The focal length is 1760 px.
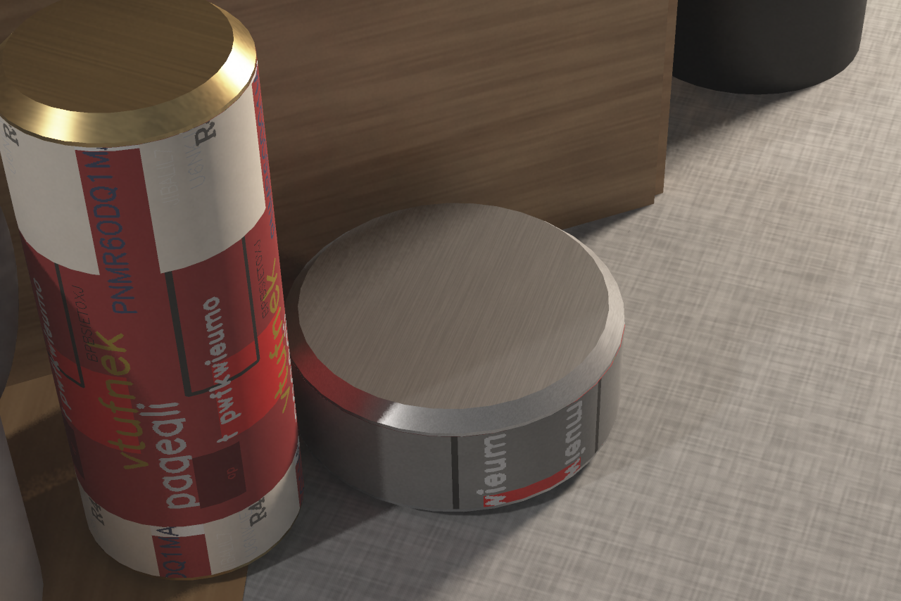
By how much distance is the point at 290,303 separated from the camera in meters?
0.44

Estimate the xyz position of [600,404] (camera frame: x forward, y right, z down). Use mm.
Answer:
(428, 36, 25)

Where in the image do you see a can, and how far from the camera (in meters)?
(455,356), 0.421 meters

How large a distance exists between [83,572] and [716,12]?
0.856 feet

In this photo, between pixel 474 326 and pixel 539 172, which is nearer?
pixel 474 326

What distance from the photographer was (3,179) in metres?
0.43

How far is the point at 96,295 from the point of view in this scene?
35.3 centimetres

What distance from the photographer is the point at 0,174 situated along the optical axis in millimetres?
425

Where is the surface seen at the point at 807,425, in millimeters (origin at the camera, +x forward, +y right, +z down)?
(451, 91, 32)

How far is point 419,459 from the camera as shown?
0.41 meters

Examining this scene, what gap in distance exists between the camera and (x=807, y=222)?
1.679 feet

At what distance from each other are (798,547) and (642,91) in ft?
0.46

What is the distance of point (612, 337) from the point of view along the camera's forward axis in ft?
1.41

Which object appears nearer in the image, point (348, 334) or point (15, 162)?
point (15, 162)

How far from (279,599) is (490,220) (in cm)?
11.4

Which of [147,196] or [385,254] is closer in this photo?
[147,196]

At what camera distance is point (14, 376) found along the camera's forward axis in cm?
46.6

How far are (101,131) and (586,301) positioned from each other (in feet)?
0.49
